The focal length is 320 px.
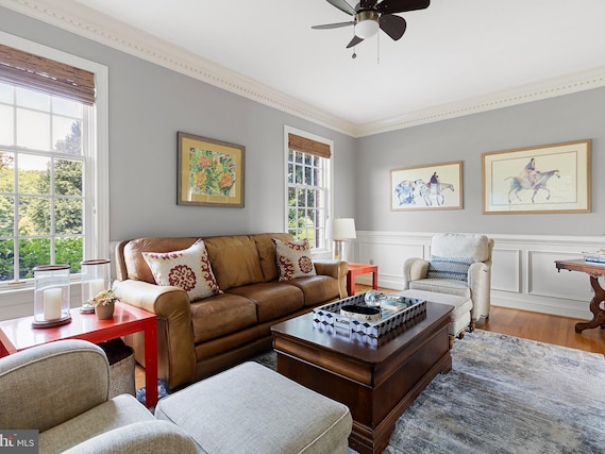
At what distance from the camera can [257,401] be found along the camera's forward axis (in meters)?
1.17

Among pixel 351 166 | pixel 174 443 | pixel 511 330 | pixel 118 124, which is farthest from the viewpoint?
pixel 351 166

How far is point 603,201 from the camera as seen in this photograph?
11.3ft

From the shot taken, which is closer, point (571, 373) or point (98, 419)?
point (98, 419)

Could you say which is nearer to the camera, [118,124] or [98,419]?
[98,419]

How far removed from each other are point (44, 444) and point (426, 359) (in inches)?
74.3

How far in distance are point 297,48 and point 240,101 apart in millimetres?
979

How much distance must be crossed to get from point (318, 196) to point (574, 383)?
355 centimetres

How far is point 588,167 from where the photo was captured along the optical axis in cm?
350

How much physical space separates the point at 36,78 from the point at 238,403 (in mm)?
2621

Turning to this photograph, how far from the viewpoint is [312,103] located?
4397 mm

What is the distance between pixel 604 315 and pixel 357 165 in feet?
12.0

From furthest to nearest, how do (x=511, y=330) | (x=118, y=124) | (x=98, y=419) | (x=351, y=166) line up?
(x=351, y=166)
(x=511, y=330)
(x=118, y=124)
(x=98, y=419)

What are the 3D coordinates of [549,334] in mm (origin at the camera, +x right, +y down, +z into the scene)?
(2399, 1043, 3100)

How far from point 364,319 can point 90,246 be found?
7.37 ft

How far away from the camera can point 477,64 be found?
327cm

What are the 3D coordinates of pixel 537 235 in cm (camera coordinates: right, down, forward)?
(281, 10, 382)

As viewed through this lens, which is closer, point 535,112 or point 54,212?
point 54,212

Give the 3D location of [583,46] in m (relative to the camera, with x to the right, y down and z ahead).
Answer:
(2.59, -1.67, 2.94)

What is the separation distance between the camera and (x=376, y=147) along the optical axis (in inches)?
206

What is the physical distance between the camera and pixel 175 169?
3116mm

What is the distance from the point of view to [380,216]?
5.22 m

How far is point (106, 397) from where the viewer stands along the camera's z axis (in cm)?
119
